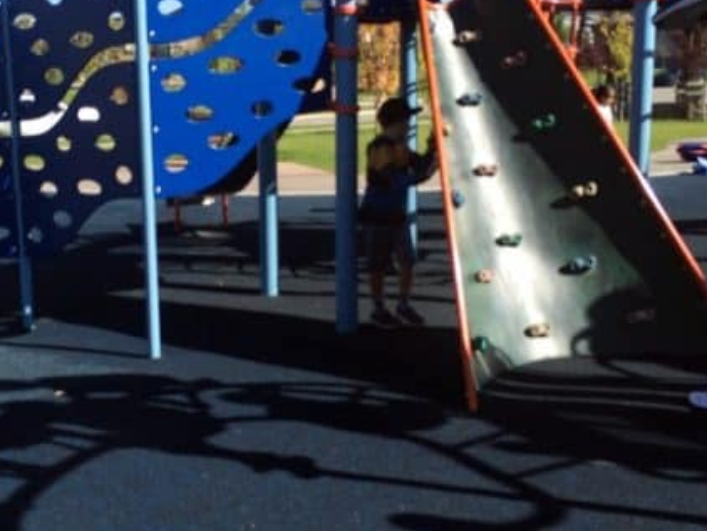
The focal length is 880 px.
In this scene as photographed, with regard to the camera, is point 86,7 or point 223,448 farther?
point 86,7

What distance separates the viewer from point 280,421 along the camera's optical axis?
4.68 meters

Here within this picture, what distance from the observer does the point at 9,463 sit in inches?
164

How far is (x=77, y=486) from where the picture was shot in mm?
3915

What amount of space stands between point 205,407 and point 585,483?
204cm

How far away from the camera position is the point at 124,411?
4836 mm

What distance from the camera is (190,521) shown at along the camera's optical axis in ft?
11.8

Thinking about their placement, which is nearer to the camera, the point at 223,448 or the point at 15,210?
the point at 223,448

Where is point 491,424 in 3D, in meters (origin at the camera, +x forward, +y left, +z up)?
(4.66, -0.70, -0.82)

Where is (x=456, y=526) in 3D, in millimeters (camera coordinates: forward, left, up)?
(3596, -402, -1032)

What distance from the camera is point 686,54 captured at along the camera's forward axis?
100 ft

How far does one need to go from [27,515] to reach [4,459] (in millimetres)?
659

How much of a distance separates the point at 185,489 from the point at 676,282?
10.00 ft

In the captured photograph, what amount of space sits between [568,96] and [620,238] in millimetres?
873

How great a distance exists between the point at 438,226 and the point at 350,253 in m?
5.07

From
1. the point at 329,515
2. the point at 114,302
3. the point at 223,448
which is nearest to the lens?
the point at 329,515

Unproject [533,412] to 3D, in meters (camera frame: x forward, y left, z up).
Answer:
(4.83, -0.95, -0.78)

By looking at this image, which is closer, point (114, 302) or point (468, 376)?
point (468, 376)

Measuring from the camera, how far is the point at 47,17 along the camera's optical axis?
19.6 ft

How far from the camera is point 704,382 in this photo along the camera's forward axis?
5.26 meters

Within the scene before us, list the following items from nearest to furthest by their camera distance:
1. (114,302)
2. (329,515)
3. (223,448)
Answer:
(329,515), (223,448), (114,302)

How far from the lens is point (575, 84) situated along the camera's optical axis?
16.0 ft

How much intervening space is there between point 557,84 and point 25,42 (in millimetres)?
3675
